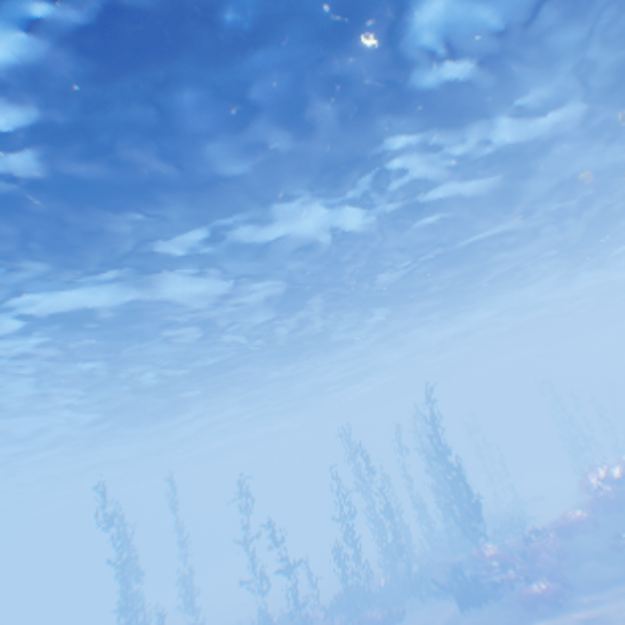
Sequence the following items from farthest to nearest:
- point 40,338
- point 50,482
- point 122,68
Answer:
point 50,482 > point 40,338 > point 122,68

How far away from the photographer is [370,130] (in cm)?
1399

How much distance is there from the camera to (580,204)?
24.3 meters

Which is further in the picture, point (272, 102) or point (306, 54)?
point (272, 102)

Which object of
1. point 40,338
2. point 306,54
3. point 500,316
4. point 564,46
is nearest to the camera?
point 306,54

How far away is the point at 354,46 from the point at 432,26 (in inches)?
57.5

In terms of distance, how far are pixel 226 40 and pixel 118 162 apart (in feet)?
12.3

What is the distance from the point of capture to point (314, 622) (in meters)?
28.2

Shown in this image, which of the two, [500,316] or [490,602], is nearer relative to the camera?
[490,602]

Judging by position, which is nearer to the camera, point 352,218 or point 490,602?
point 352,218

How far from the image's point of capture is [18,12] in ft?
27.3

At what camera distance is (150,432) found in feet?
159

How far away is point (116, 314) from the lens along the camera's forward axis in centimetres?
2103

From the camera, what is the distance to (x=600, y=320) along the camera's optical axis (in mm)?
68859

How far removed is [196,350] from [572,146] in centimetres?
1773

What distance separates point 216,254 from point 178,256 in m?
1.16

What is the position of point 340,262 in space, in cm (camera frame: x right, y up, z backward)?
(104, 187, -2256)

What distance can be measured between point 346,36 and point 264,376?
30.9 meters

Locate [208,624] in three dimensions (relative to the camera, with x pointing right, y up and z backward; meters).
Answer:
(-6.08, -18.39, -40.08)

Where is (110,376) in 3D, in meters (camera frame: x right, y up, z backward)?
(-8.75, -2.65, -28.68)

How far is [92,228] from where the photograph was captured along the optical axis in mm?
14806

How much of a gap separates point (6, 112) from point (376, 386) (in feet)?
186

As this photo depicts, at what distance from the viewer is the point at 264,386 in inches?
1724
